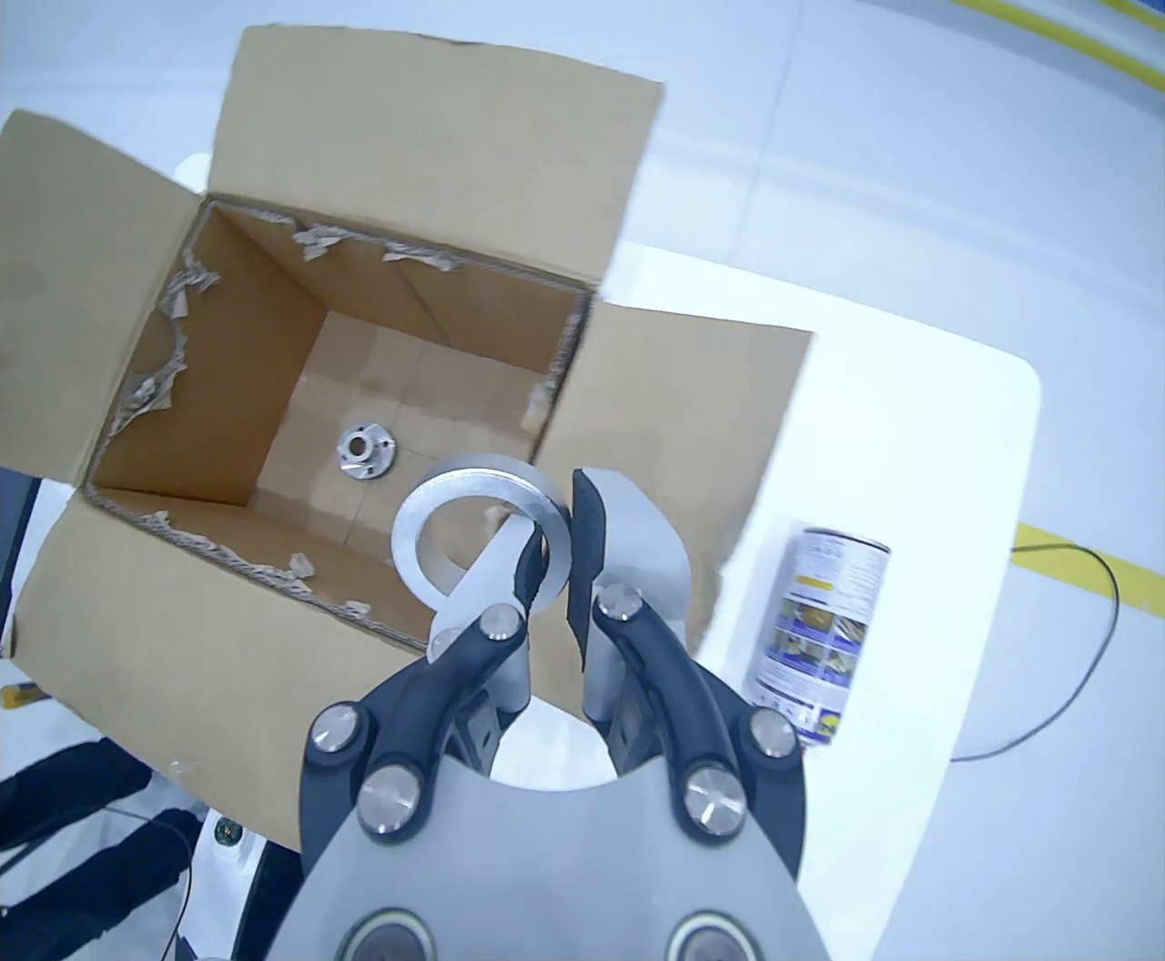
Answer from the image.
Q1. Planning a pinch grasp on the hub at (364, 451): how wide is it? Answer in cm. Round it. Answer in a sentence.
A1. The span of the hub at (364, 451) from edge to edge is 6 centimeters.

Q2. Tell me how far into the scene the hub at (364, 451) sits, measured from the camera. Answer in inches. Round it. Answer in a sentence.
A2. Relative to the camera, the hub at (364, 451) sits at a depth of 17 inches.

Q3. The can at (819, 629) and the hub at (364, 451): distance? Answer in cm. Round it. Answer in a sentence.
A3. distance from the can at (819, 629) to the hub at (364, 451) is roughly 42 centimeters

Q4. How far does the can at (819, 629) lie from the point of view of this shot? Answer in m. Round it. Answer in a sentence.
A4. The camera sees the can at (819, 629) at a depth of 0.33 meters.

